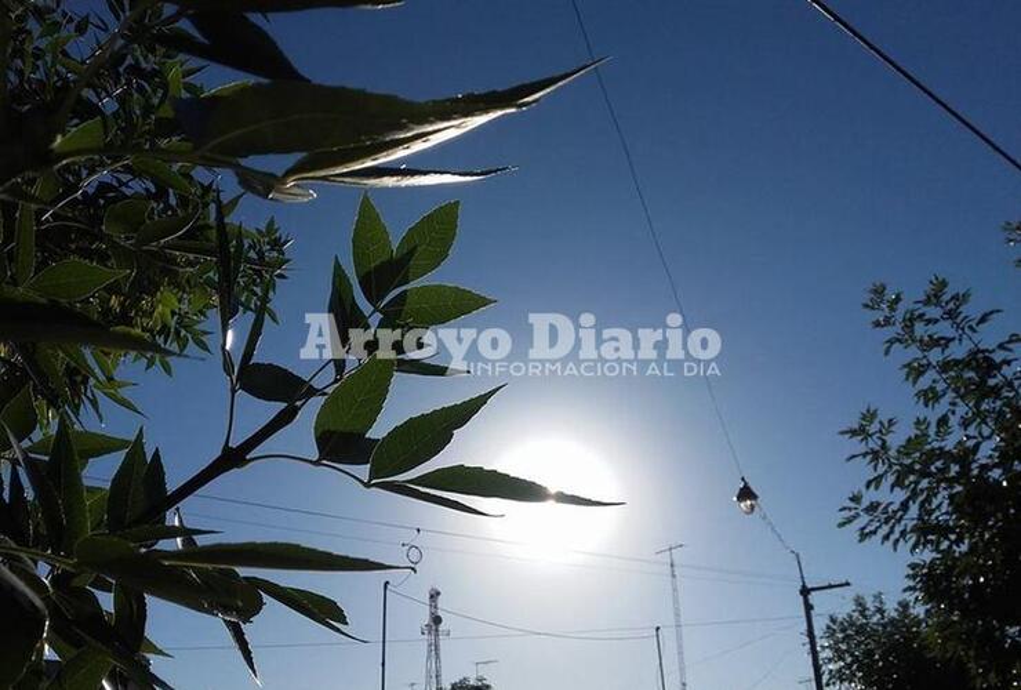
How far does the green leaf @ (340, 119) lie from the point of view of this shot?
Around 23.7 centimeters.
